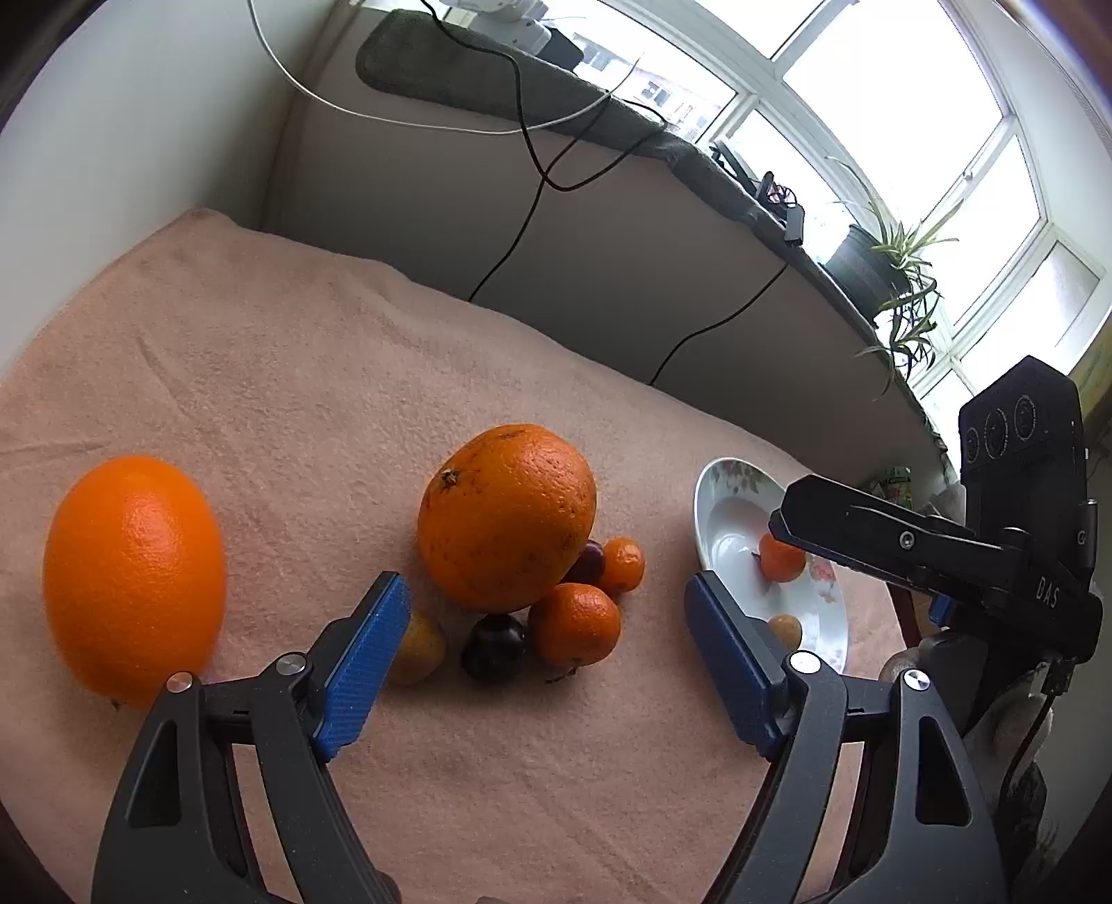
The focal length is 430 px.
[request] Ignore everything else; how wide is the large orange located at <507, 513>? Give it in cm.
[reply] 6.7
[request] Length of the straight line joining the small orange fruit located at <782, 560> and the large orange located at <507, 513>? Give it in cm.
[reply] 22.1
